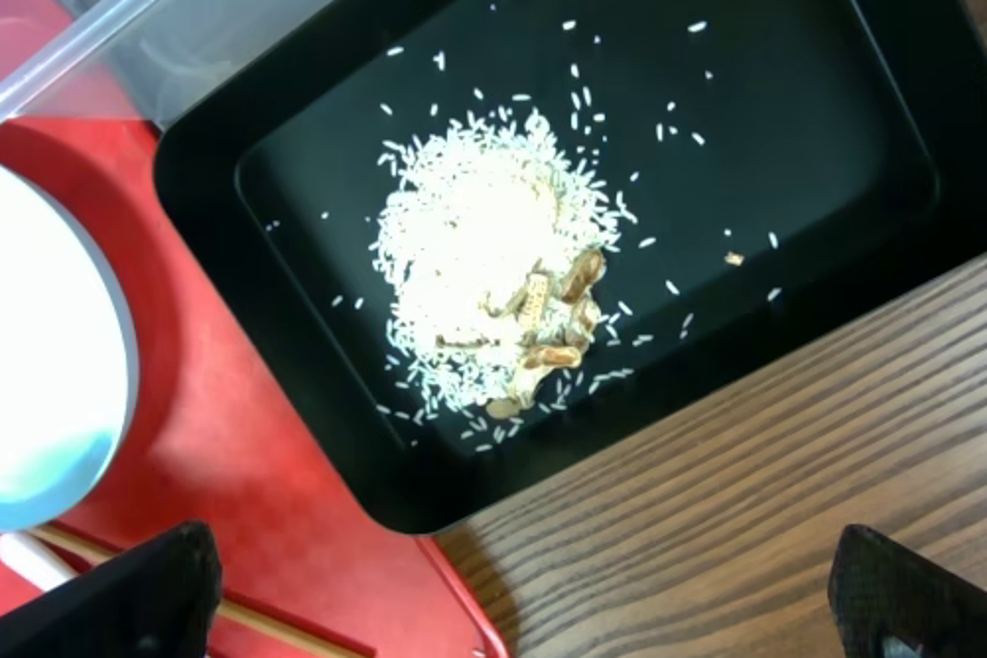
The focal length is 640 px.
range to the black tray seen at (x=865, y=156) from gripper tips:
0.221m
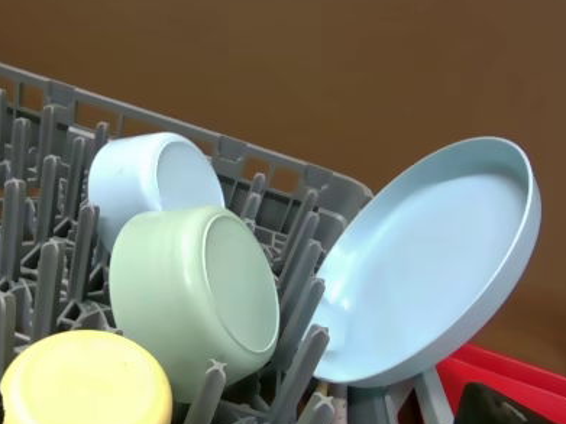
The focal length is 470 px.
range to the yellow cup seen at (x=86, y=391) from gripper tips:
0.075m
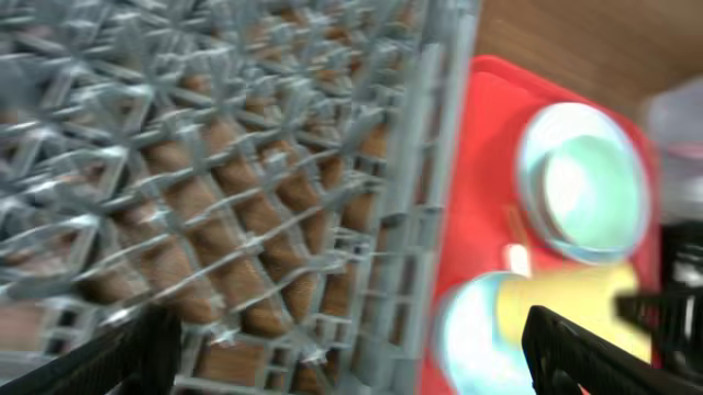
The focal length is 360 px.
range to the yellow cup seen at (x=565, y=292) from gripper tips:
0.227m
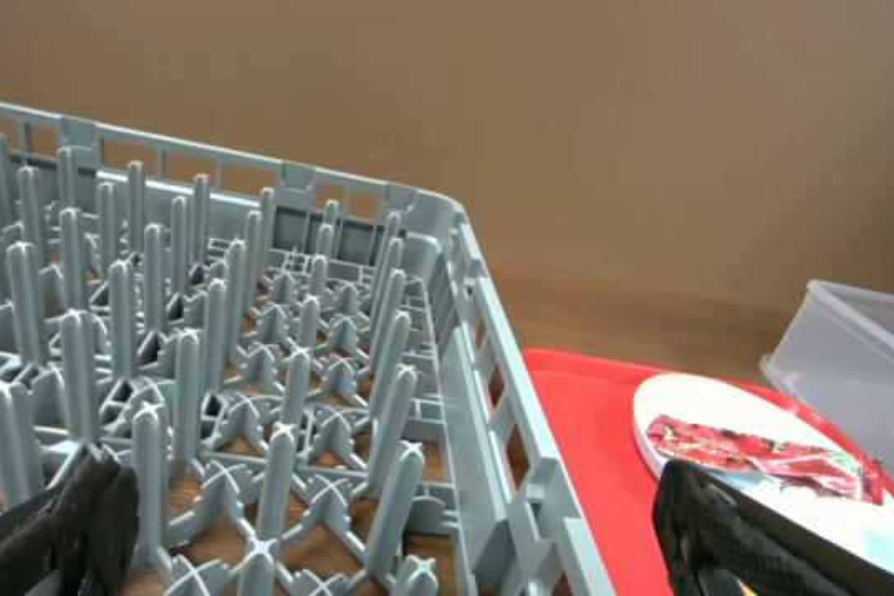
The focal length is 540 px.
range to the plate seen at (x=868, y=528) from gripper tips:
0.414m
